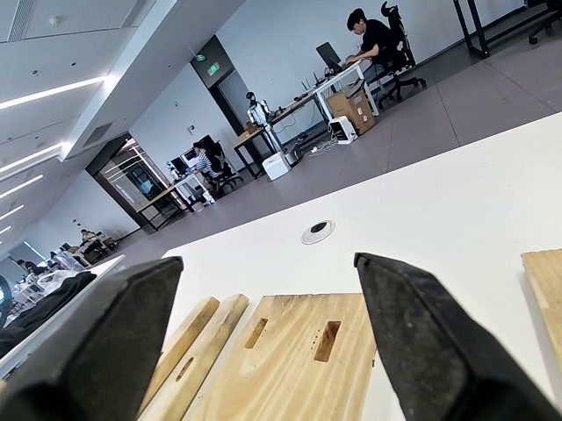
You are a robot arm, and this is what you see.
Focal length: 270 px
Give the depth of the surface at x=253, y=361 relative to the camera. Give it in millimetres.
about 231 millimetres
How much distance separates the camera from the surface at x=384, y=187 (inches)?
about 16.1 inches
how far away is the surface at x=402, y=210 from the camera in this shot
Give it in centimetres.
about 34.1 centimetres
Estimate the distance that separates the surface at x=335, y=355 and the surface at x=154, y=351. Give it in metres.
about 0.145 metres
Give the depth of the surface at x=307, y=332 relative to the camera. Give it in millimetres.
about 219 millimetres
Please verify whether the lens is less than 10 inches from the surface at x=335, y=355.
yes
